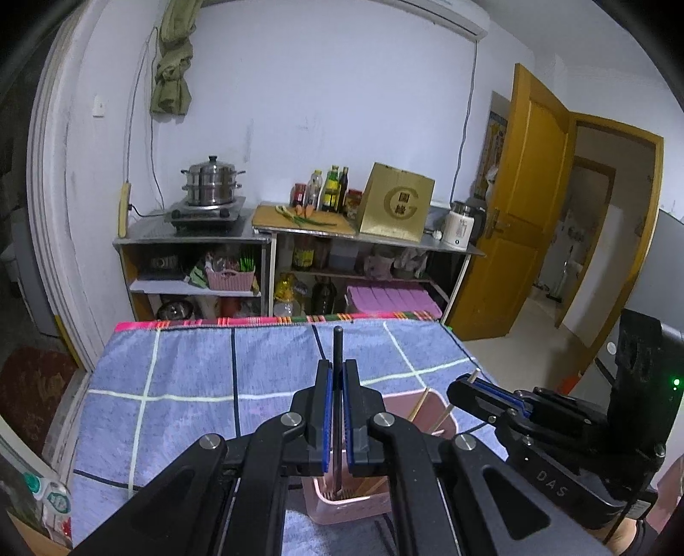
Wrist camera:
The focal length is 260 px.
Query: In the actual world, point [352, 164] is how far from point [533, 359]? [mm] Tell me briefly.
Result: A straight line from point [352, 164] to point [533, 359] would be 2038 millimeters long.
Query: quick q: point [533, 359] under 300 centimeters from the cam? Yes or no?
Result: Yes
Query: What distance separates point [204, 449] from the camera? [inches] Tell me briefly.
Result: Point [204, 449] is at a depth of 2.4 inches.
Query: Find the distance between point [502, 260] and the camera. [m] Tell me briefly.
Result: In camera coordinates, point [502, 260] has a depth of 1.442 meters.
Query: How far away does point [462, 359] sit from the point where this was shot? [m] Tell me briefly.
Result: Relative to the camera, point [462, 359] sits at a depth of 0.532 meters.
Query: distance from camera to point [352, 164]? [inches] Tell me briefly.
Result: The estimated depth of point [352, 164] from the camera is 53.2 inches.
